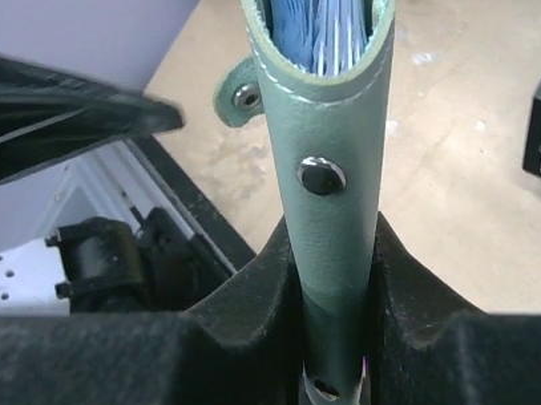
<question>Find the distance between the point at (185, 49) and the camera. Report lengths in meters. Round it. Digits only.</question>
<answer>0.66</answer>
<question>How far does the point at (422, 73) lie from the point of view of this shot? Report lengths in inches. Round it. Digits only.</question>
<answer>18</answer>
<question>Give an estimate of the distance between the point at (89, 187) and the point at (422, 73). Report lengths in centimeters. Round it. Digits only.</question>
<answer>48</answer>
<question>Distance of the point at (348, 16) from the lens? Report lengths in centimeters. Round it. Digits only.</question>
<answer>8</answer>
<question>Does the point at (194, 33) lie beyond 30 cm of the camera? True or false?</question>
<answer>true</answer>
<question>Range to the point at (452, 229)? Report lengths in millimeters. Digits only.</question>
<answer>413</answer>
